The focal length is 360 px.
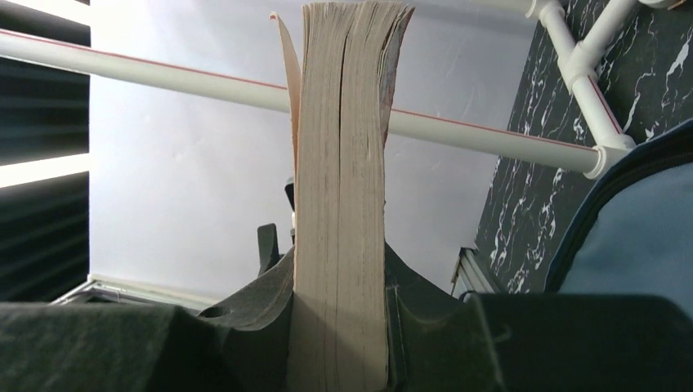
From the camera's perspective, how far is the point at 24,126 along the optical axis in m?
1.886

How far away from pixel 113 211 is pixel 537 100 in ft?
3.201

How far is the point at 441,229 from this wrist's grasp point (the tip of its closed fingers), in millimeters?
711

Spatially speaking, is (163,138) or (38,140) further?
(38,140)

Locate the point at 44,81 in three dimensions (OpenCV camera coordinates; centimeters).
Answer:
(-169.7, -66.5, 196.4)

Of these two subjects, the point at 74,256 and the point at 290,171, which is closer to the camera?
the point at 290,171

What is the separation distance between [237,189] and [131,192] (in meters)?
0.274

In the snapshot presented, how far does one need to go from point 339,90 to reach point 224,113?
0.754 meters

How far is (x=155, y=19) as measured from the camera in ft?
2.485

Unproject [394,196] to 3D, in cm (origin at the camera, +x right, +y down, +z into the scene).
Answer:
(10.8, -0.8, 81.4)

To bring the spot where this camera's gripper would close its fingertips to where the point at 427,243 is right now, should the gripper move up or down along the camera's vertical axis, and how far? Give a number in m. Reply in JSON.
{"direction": "down", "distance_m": 0.085}

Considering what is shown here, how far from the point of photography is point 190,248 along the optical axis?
886mm

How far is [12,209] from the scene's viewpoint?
73.13 inches

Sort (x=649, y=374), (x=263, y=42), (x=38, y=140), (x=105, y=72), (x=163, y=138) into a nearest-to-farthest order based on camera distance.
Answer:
(x=649, y=374) < (x=105, y=72) < (x=263, y=42) < (x=163, y=138) < (x=38, y=140)

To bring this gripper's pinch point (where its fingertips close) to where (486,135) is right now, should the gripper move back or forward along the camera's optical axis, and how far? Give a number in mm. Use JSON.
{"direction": "forward", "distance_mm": 189}

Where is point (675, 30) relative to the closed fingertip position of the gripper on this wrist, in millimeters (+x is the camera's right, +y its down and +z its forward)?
(319, -182, 190)

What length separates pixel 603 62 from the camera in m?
0.440

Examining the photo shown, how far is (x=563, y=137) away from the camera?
0.500 meters

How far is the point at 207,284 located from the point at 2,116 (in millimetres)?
1746

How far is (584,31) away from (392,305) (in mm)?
581

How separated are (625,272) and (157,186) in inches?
35.38

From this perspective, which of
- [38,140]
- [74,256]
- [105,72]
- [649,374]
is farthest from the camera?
[74,256]

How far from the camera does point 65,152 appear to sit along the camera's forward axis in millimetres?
2198

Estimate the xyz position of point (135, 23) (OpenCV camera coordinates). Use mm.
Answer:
(-462, -385, 764)

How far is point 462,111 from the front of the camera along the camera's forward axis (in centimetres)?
74.9

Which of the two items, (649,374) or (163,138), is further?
(163,138)

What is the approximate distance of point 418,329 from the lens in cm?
7.0
